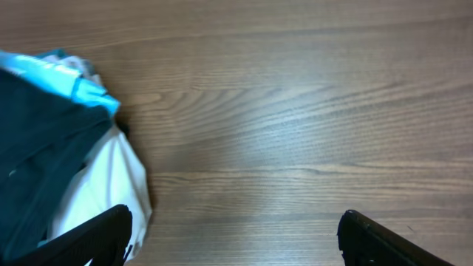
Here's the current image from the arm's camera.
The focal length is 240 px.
- fingertips—the cloth at (58,78) distance? A rough figure will do.
- approximately 26 cm
- Is the gap between the fingertips and the black garment at (52,128) smaller than 40 cm? Return a boolean.
- true
